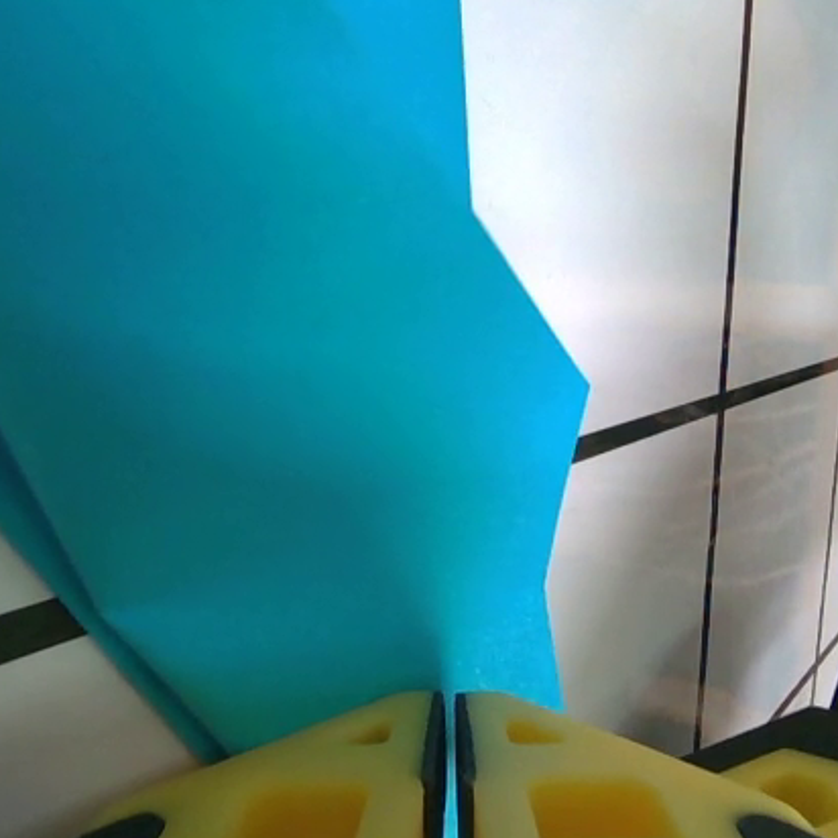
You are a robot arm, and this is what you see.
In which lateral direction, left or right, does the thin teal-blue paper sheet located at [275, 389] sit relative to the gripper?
left

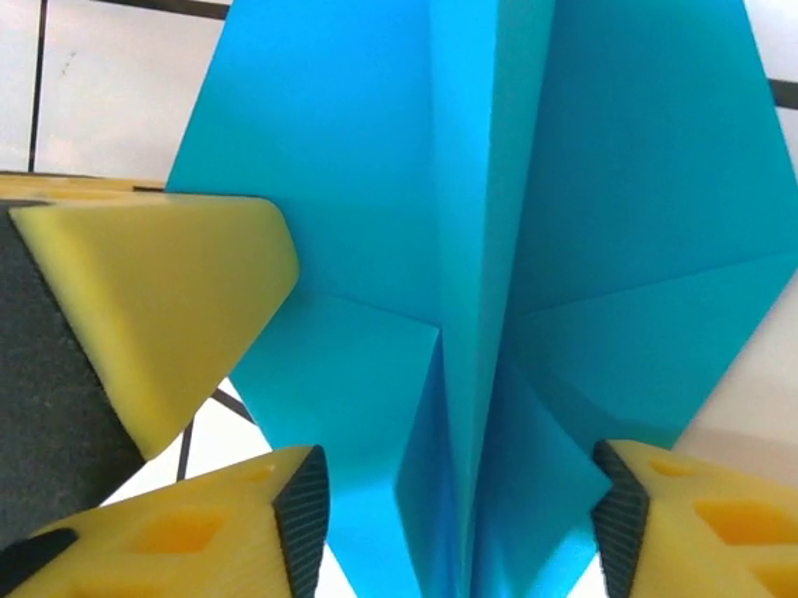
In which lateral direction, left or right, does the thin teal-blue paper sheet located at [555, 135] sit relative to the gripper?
right

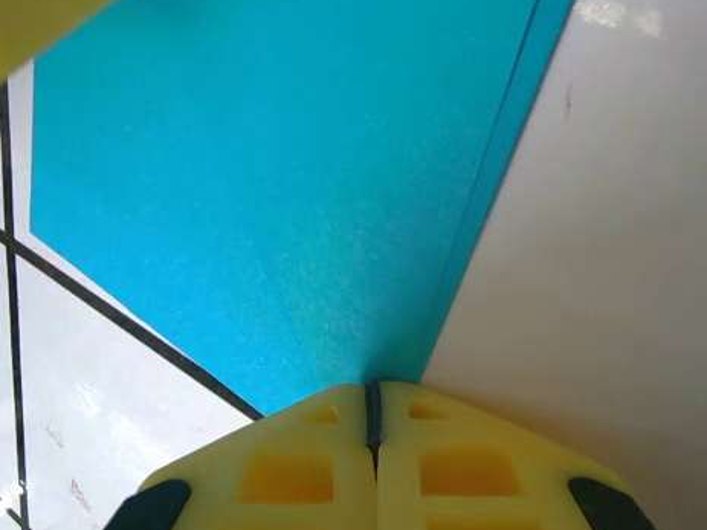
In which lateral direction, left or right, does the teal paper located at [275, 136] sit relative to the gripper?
left

